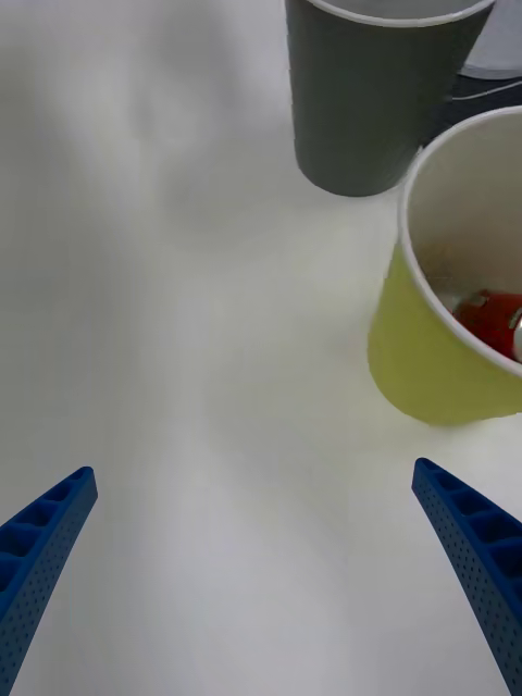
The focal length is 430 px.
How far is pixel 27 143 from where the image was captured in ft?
2.02

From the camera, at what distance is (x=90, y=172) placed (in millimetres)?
593

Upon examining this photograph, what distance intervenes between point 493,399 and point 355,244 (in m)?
0.30

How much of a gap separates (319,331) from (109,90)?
50.5 cm

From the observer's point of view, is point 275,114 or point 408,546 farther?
point 275,114

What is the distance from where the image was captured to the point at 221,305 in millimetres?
516

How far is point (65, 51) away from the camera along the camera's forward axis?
684 millimetres

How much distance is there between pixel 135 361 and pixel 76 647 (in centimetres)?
28.0

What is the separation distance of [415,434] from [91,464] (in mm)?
343

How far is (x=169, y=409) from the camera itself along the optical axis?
0.47 metres

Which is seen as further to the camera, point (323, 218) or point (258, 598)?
point (323, 218)

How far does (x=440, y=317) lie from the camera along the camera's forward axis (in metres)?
0.24

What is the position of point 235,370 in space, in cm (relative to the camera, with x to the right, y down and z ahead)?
(-2.4, 2.1, 48.6)

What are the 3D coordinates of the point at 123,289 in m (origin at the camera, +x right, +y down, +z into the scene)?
(-0.163, -0.076, 0.524)

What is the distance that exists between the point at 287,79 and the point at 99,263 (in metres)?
0.41

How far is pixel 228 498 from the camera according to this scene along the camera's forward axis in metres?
0.43

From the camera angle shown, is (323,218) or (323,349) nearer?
(323,349)

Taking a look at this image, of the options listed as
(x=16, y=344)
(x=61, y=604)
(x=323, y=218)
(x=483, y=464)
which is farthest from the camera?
(x=323, y=218)

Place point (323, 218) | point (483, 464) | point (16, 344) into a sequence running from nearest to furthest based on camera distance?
point (483, 464) < point (16, 344) < point (323, 218)

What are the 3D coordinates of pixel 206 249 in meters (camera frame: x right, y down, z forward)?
(-0.064, -0.130, 0.546)

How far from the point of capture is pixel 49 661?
380 mm

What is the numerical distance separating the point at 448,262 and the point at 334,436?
216 mm

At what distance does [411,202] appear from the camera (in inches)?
11.51
